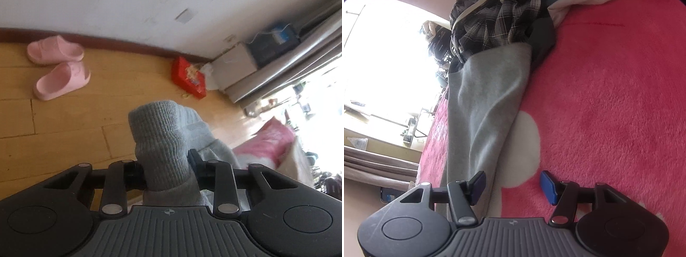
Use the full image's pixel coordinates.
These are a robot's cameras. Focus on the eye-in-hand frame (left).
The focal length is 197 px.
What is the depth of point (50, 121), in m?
0.56
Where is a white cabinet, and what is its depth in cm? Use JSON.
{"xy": [235, 64], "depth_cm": 138.9}
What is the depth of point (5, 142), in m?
0.43
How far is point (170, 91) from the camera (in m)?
1.06
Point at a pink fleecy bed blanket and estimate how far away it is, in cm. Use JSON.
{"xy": [271, 140], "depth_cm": 51.7}
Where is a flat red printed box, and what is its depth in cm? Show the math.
Pixel: (189, 77)
Edge pixels: (172, 65), (206, 92)
Span in the image = √((206 − 172)² + (92 − 65)²) = 43 px
Actual span ≈ 27.3 cm
Distance from the camera = focal length × actual span ÷ span in the image = 197 × 27.3 ÷ 43 = 125.1 cm
